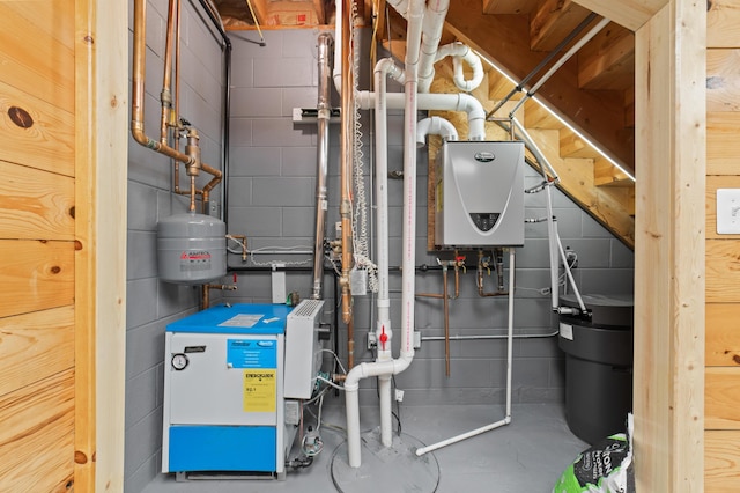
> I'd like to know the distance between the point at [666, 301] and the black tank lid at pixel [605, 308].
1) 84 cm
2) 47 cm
1
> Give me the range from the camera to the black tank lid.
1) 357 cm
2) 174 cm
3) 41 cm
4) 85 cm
2
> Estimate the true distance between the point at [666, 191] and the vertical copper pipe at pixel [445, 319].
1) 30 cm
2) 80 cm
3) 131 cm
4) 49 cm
3
